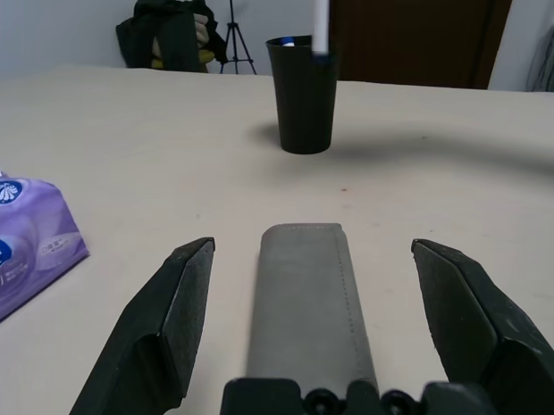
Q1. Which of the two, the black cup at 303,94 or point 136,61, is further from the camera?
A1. point 136,61

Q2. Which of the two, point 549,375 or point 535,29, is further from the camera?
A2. point 535,29

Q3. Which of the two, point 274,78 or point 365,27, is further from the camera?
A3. point 365,27

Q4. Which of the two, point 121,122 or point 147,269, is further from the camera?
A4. point 121,122

